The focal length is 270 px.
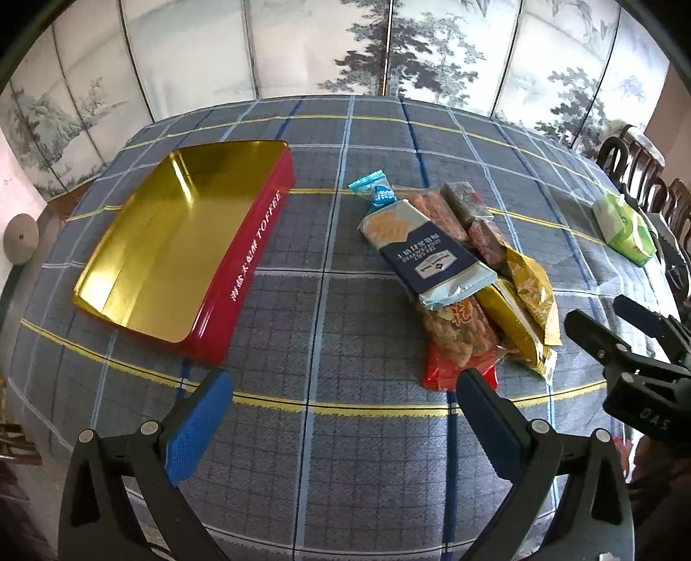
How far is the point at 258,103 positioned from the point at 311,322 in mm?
511

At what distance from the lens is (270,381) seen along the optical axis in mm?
180

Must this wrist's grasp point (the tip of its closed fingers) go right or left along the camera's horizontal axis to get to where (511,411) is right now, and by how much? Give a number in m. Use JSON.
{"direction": "right", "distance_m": 0.055}

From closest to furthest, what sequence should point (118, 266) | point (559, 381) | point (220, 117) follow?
point (559, 381), point (118, 266), point (220, 117)

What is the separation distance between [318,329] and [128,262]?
0.240m

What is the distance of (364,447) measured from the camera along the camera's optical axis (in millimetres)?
158

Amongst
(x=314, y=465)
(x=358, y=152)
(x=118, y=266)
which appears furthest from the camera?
(x=358, y=152)

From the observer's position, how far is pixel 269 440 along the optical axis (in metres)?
0.159

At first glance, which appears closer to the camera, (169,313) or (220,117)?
(169,313)

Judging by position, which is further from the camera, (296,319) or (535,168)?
(535,168)

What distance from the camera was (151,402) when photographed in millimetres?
164

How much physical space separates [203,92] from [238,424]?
1.171 m

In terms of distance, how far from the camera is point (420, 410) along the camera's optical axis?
17.0 centimetres

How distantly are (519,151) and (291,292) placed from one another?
1.614 feet

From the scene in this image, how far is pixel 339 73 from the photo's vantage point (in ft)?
2.362

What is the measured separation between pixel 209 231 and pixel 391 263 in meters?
0.192

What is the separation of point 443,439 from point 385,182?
24.1 centimetres

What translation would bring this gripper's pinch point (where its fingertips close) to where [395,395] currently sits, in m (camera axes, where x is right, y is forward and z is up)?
(0.036, 0.045, -0.037)

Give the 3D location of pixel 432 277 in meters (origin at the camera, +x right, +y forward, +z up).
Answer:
(0.060, 0.173, 0.011)

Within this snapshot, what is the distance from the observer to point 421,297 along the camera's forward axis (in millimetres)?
167

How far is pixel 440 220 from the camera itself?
235mm

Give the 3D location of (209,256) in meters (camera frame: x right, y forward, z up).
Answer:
(-0.132, 0.235, 0.036)

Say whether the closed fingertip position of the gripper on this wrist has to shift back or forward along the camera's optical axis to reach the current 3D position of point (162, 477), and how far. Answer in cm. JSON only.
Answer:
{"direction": "back", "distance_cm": 8.7}

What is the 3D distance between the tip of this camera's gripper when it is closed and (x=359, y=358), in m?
0.062

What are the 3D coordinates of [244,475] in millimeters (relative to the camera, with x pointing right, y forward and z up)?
(-69, 144, -127)

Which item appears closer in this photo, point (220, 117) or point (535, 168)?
point (535, 168)

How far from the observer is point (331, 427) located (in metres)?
0.165
